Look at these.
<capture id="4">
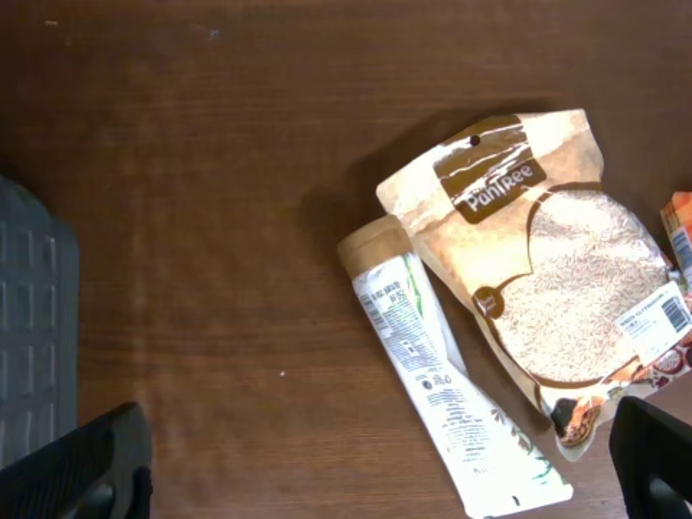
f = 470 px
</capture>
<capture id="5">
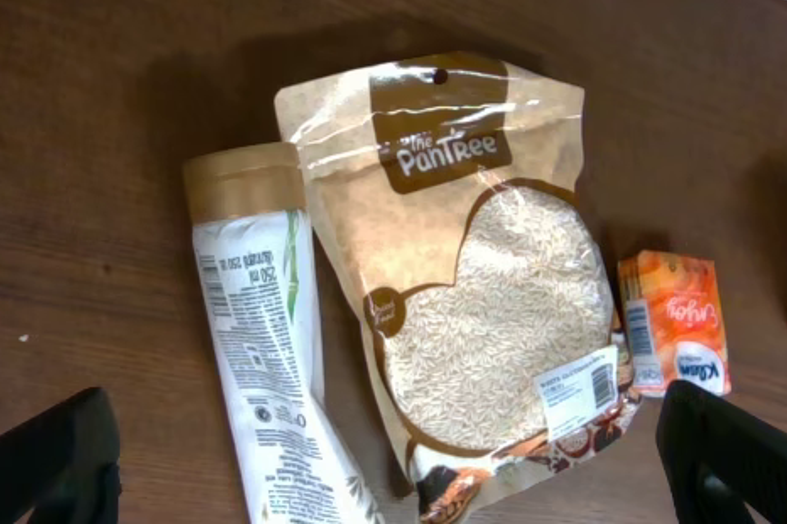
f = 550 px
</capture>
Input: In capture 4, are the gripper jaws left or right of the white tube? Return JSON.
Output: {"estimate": "left"}
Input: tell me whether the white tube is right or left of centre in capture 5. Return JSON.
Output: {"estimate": "left"}
